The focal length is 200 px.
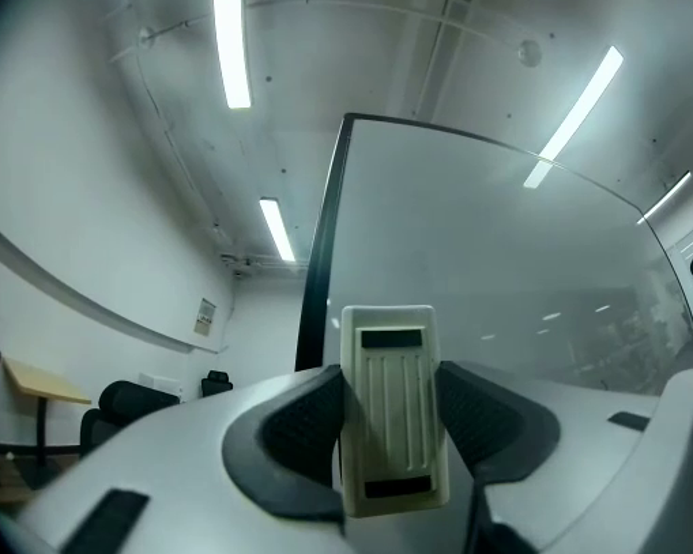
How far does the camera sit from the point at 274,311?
155.53 inches

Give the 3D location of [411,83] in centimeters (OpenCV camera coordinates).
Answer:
(51.2, -175.1, 134.4)

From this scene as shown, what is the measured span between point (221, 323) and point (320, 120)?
11.870 feet

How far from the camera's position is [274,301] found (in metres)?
4.03

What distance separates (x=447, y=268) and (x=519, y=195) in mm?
238

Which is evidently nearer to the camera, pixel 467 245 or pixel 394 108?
pixel 467 245

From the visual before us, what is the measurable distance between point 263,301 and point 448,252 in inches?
166.48

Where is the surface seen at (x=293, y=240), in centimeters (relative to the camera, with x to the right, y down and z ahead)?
(-94.5, -64.0, 361.1)

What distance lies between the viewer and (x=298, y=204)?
288.9 cm

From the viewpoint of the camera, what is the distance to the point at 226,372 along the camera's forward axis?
338.9 cm

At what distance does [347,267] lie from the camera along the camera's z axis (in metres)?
0.20

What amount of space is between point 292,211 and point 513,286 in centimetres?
314.8

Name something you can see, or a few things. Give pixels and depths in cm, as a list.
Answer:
- eraser (390, 411): 9.0 cm

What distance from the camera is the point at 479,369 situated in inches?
2.86

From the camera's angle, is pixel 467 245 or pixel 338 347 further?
pixel 467 245

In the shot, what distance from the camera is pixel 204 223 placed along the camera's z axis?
2.65m

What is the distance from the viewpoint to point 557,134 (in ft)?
3.16

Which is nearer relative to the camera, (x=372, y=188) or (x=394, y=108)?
(x=372, y=188)
